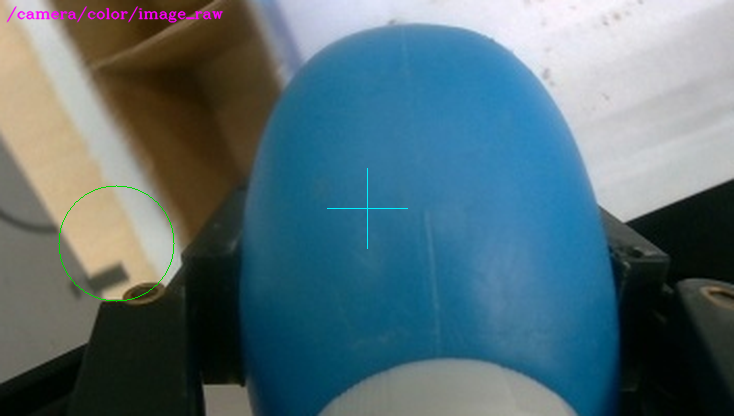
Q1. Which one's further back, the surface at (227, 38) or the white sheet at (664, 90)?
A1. white sheet at (664, 90)

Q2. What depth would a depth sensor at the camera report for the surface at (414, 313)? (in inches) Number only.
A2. 2.4

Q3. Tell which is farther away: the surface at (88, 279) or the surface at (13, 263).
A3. surface at (13, 263)

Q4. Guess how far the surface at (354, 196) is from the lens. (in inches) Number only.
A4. 2.7

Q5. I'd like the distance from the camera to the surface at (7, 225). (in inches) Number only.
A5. 44.1

